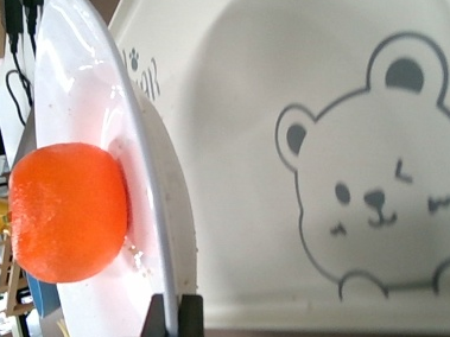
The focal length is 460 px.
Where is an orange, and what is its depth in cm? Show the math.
Pixel: (69, 204)
Edges: (68, 144), (68, 281)
Apparent size = 281 - 144 = 137 px
Real size ≈ 7.1 cm
Depth = focal length × real size / apparent size = 460 × 7.1 / 137 = 23.8 cm
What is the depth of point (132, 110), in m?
0.147
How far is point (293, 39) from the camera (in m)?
0.226
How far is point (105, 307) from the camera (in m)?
0.273
